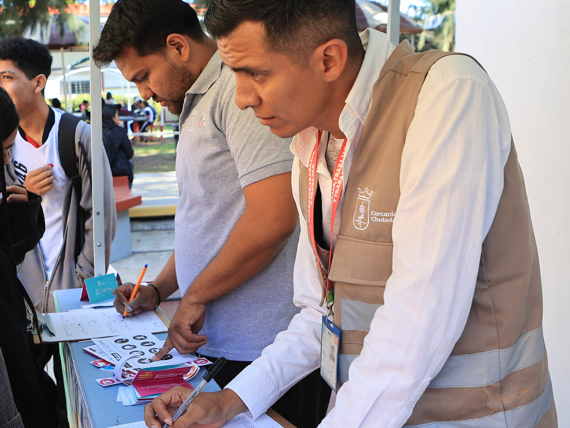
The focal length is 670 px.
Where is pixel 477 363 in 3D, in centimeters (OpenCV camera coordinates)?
(33, 26, 120)

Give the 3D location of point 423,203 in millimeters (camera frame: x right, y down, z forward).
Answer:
(216, -16, 1094)

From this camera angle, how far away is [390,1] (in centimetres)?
301

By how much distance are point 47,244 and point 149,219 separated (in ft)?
14.8

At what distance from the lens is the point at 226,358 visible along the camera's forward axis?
1.92 m

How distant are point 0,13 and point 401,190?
10.00 meters

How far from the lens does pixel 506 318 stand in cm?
120

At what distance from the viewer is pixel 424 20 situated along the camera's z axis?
41.6 feet

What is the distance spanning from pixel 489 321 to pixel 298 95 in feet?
1.76

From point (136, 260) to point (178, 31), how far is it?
5.39 m

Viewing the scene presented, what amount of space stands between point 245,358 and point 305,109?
34.0 inches

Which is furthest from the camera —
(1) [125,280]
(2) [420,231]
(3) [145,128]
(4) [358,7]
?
(3) [145,128]

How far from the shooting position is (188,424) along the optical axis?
135 centimetres

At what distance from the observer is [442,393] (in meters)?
1.21

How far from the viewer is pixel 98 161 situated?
2.92 meters

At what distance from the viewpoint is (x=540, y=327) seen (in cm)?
128

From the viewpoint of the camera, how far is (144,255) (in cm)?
735

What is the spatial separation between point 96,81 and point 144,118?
722 inches

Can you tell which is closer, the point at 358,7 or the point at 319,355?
the point at 319,355

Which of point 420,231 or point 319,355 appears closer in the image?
point 420,231

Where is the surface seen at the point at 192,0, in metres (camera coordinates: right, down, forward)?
(-1.34, -3.09, 9.71)

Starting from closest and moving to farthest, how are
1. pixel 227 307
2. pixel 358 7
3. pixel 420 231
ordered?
pixel 420 231
pixel 227 307
pixel 358 7
